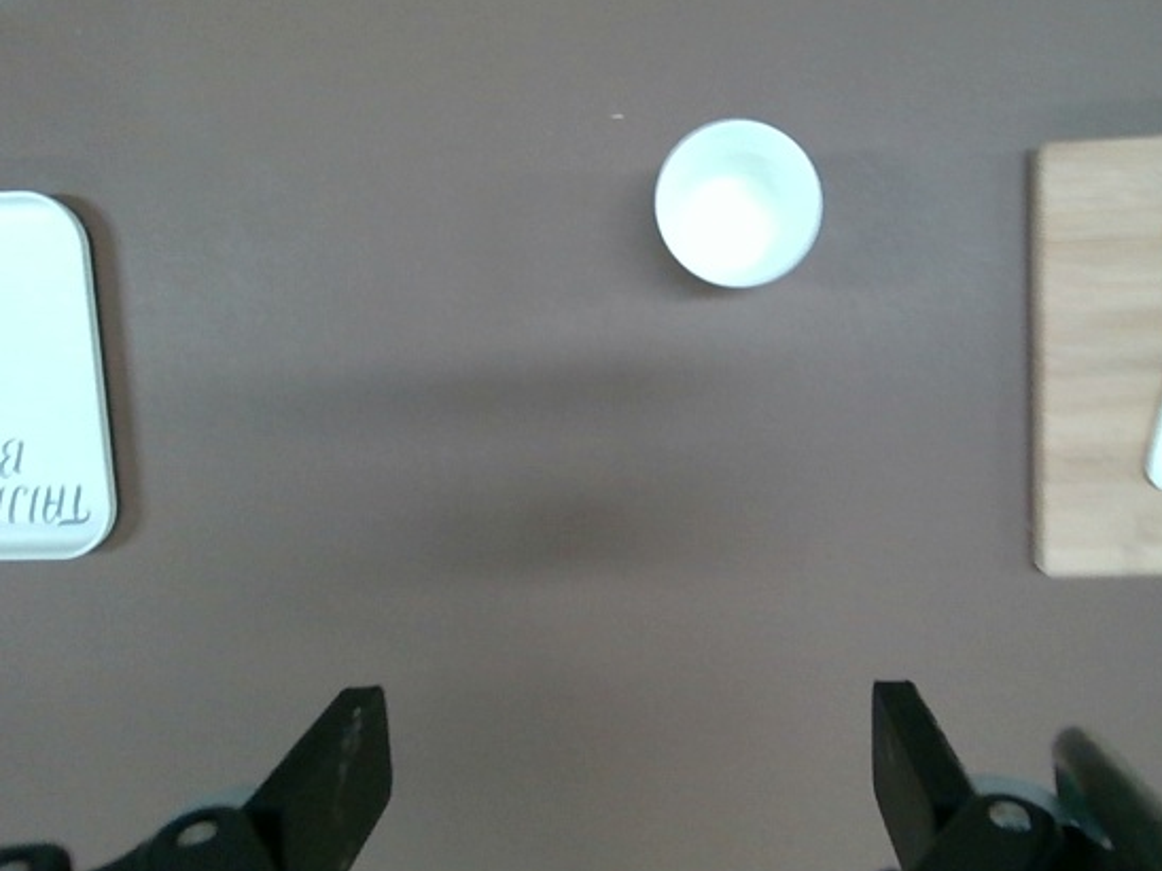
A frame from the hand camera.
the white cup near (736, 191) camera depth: 42.9 cm
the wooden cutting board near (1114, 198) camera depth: 43.9 cm
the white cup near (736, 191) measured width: 8.1 cm
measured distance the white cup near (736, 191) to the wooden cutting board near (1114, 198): 20.5 cm
